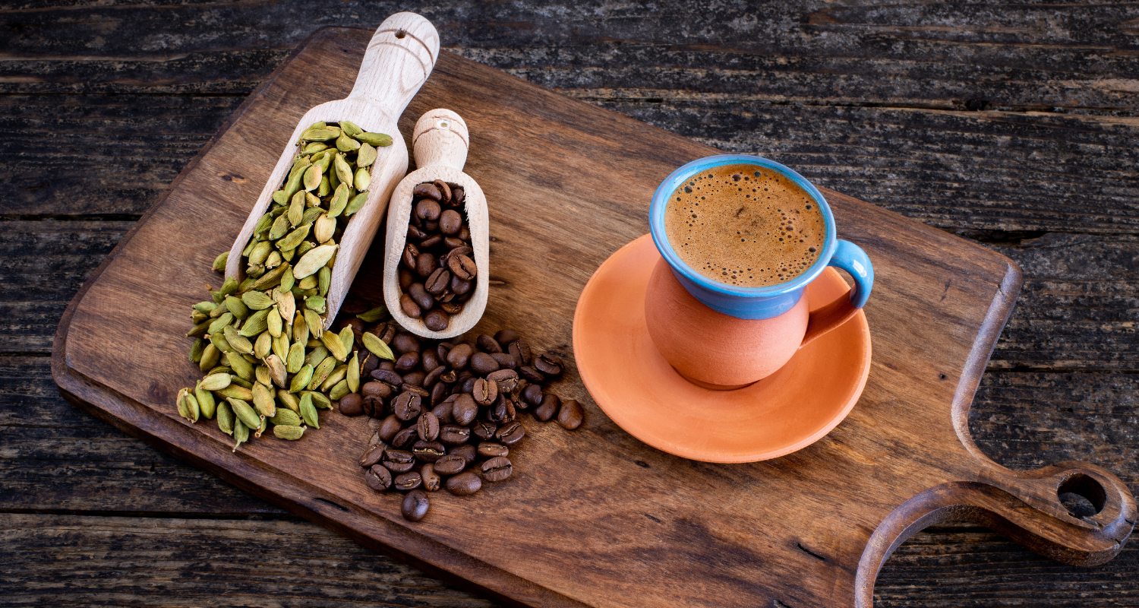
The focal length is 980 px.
[request] Let me check the distance from the coffee cup at 743,273 to the blue glazed cup at 736,309. Reply in plain English.
[reply] Measured point to point, the coffee cup at 743,273 and the blue glazed cup at 736,309 are 0.012 m apart.
[request] From this vantage point, how far off is the blue glazed cup at 736,309? Reply in plain English.
[reply] The blue glazed cup at 736,309 has a depth from the camera of 0.321 m.
[request] From this vantage point, how far off is the coffee cup at 743,273? Reply in plain English.
[reply] The coffee cup at 743,273 lies at roughly 0.320 m from the camera.
[request] How far does the camera sit from the orange saucer at 703,409? Reply in plain English.
[reply] Along the camera's viewing axis, the orange saucer at 703,409 is 0.363 m out.
[request] Please determine how far apart pixel 906,451 and the orange saucer at 703,409 are. Reply in plain English.
[reply] The straight-line distance between pixel 906,451 and the orange saucer at 703,409 is 0.079 m.
[request] Depth estimate for pixel 695,352, please. Reply in plain English.
[reply] From the lens, pixel 695,352 is about 0.342 m away.
